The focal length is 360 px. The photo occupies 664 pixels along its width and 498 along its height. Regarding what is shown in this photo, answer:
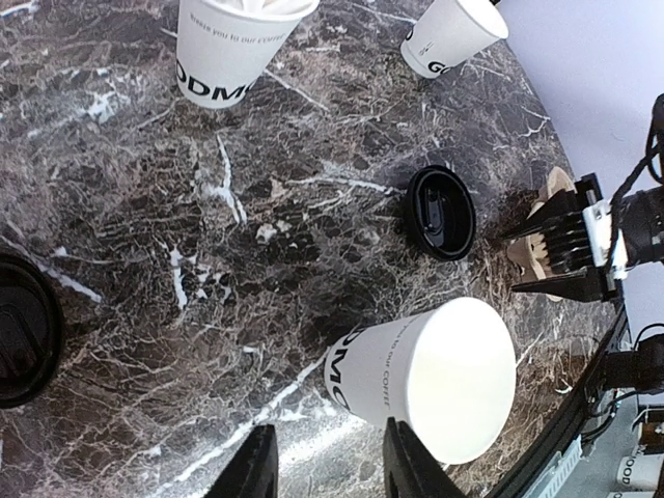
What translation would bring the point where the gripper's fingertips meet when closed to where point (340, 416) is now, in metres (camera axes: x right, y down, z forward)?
(0.011, 0.069, 0.153)

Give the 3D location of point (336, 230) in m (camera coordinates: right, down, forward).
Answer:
(0.010, -0.016, 0.279)

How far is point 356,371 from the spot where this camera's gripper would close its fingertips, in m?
0.109

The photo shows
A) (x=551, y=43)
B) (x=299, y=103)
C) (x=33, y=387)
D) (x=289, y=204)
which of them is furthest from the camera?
(x=551, y=43)

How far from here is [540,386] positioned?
1.190ft

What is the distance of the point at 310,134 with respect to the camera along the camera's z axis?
0.290m

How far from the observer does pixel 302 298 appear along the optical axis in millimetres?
254

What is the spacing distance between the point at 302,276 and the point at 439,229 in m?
0.147

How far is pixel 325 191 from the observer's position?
28.3cm

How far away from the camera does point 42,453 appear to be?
0.148 m

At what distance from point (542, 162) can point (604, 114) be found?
0.751 feet

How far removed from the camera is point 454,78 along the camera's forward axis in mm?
420

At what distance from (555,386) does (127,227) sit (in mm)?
508

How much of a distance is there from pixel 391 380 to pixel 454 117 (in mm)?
345

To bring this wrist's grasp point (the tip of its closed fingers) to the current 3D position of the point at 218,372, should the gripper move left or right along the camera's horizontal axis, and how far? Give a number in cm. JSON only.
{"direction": "left", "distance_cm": 7.0}

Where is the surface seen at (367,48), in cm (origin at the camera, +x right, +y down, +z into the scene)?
(5.0, -22.7, 35.3)

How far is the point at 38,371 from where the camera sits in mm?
145

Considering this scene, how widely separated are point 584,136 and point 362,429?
0.679 metres

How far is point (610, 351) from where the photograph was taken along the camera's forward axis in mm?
468

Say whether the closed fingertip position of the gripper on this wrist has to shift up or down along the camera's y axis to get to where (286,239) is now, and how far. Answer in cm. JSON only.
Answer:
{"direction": "up", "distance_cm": 6.2}

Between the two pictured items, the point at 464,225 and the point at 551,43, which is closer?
the point at 464,225

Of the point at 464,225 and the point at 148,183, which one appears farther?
the point at 464,225

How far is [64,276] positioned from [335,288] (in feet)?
0.629

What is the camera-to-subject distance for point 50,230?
18.3 cm

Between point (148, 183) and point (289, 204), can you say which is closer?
point (148, 183)

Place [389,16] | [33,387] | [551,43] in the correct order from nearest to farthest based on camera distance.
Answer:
[33,387], [389,16], [551,43]

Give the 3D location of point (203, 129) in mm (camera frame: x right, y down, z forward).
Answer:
(-90, -91, 247)
